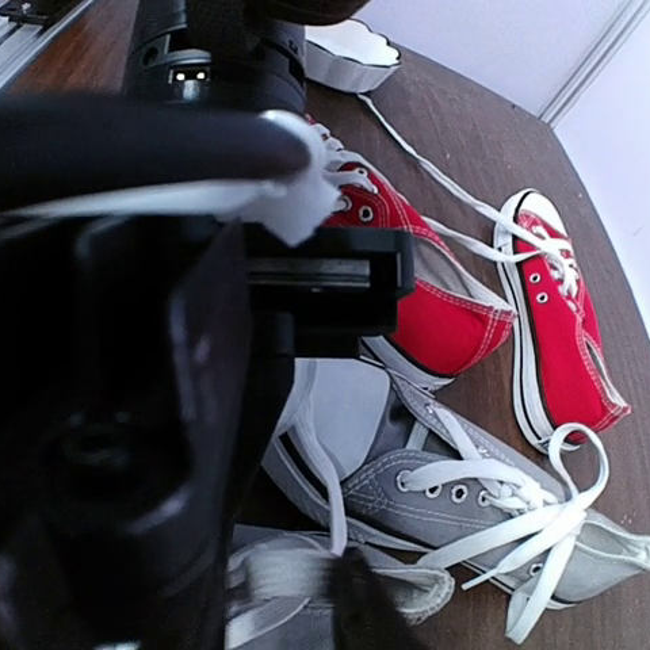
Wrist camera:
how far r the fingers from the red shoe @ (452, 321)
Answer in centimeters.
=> 18.0cm
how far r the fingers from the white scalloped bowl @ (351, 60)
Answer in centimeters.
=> 42.7cm
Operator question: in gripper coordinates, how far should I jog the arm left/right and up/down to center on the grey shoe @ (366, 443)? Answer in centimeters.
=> right: 3.9cm / down: 3.8cm
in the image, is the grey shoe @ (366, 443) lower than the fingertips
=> no
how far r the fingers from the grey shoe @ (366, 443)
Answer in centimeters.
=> 10.7cm
